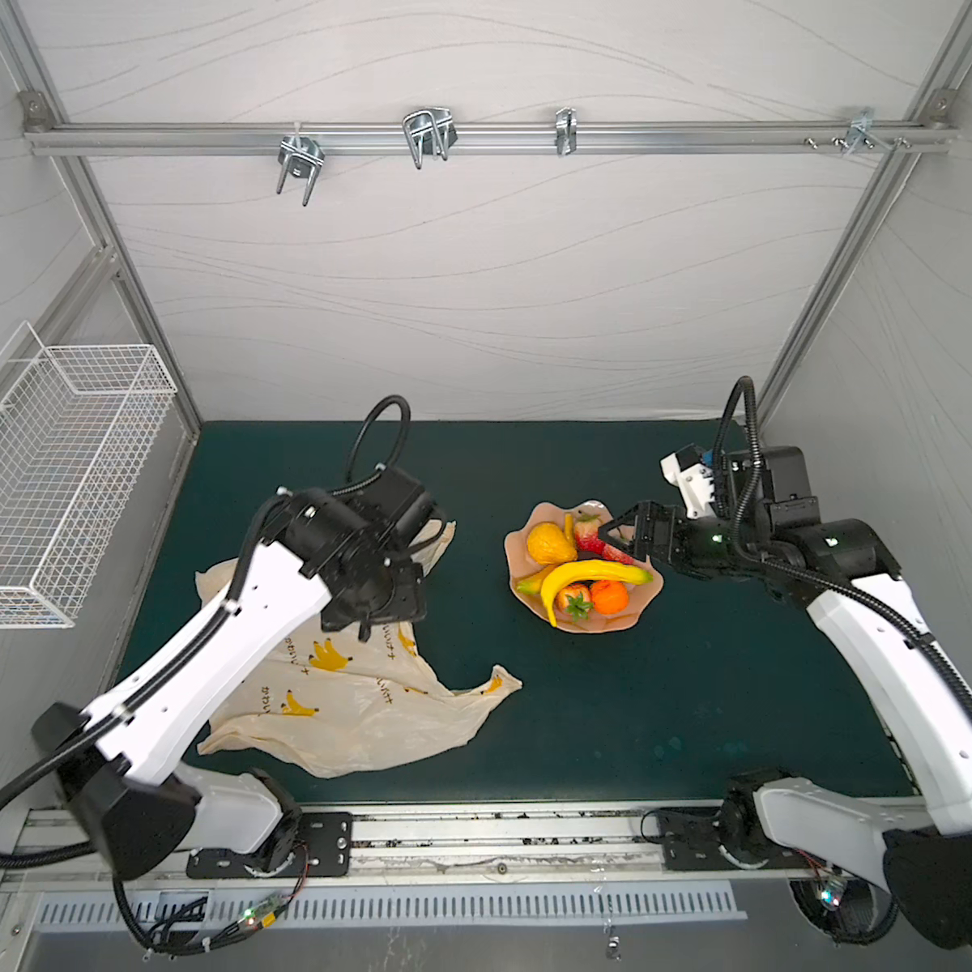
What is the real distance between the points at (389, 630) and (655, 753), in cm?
41.1
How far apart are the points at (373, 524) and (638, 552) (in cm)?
29.7
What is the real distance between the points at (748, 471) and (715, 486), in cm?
8.9
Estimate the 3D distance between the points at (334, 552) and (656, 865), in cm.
61.7
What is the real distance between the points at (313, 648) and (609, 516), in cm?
53.3
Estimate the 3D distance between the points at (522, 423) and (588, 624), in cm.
50.0
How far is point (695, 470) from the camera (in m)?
0.682
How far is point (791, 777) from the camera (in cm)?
66.2
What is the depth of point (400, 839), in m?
0.765
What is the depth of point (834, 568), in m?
0.495
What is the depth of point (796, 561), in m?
0.513
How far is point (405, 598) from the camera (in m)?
0.637
